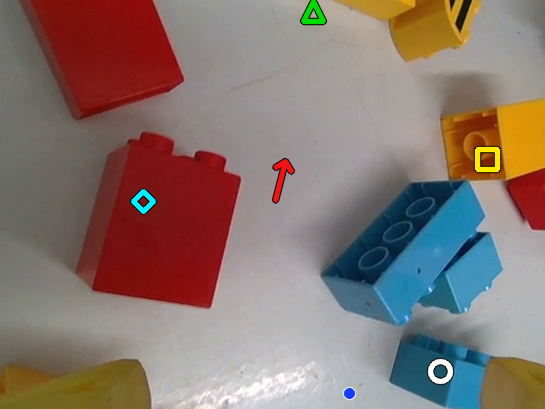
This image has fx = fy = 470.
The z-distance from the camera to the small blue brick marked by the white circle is 18.4cm.
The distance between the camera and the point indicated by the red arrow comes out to 17.9cm.
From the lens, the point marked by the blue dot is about 19.4cm away.
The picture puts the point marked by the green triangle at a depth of 18.5cm.
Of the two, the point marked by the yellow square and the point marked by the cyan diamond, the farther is the point marked by the yellow square.
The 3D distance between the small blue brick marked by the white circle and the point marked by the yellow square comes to 9.4cm.
